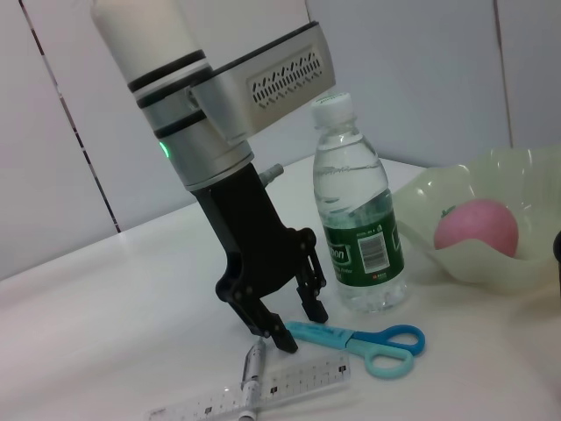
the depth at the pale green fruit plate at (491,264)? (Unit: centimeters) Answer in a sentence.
Along the camera's viewing axis, the pale green fruit plate at (491,264) is 39.4 centimetres out.
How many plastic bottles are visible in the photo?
There is one plastic bottle visible.
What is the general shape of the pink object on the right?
Round
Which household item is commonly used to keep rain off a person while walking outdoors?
An umbrella
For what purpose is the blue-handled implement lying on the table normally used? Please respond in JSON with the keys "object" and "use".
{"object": "scissors", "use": "cutting paper and other thin materials"}
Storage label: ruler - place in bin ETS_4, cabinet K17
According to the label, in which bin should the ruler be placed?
Bin ETS_4
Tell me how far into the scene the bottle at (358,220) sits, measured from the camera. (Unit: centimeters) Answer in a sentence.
In camera coordinates, the bottle at (358,220) has a depth of 40.1 centimetres.
